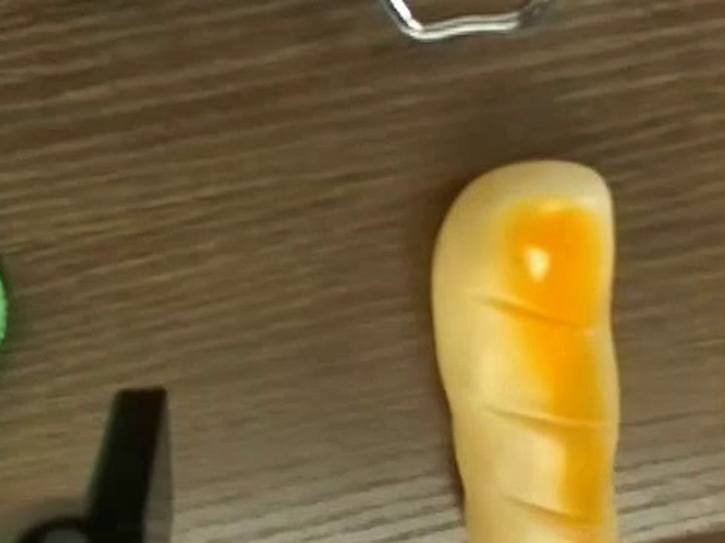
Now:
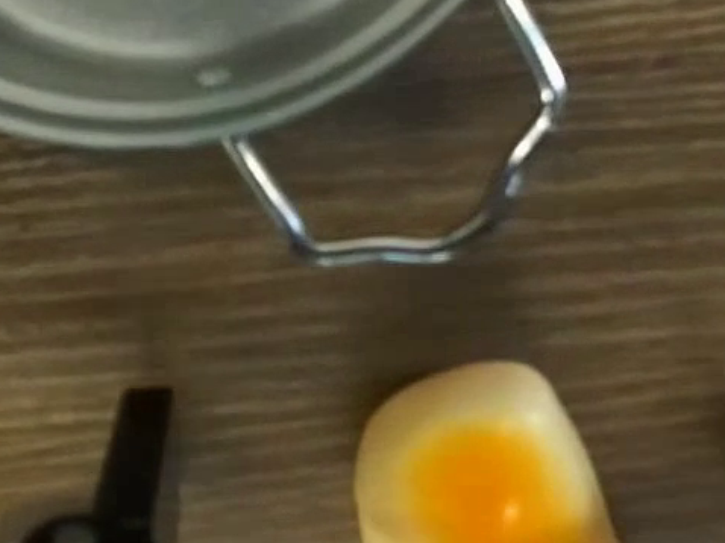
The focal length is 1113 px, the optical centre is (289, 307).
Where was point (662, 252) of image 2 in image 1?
[671, 14]
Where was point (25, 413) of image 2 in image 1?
[182, 191]
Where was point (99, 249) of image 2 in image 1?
[234, 53]
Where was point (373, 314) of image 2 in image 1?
[450, 86]
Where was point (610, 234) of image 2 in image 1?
[631, 3]
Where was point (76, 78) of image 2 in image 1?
out of view
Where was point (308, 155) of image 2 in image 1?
out of view
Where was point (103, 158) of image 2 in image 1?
out of view
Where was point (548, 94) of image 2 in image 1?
out of view
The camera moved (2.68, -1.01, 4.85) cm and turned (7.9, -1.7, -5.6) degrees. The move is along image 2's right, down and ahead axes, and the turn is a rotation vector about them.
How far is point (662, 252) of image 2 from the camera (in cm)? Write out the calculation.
Match in image 1: (671, 14)
Lens distortion: small
With the camera's turn undone = (671, 14) rotated by (-7.9, 1.7, 5.6) degrees = (718, 210)
Shift in x = 718 - 662 = 56 px
Pixels from centre = 718 - 289 = 429 px
Depth = (focal length × move right - pixels from centre × move ahead) / shift = (1113 × 2.68 - 429 × 4.85) / 56 = (2982.84 - 2080.65) / 56 = 902.19 / 56 = 16.1 cm
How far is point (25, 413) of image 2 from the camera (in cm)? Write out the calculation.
Match in image 1: (182, 191)
Lens distortion: small
With the camera's turn undone = (182, 191) rotated by (-7.9, 1.7, 5.6) degrees = (220, 337)
Shift in x = 220 - 25 = 195 px
Pixels from centre = 220 - 289 = -69 px
Depth = (focal length × move right - pixels from centre × move ahead) / shift = (1113 × 2.68 - (-69) × 4.85) / 195 = (2982.84 - (-334.65)) / 195 = 3317.49 / 195 = 17.0 cm
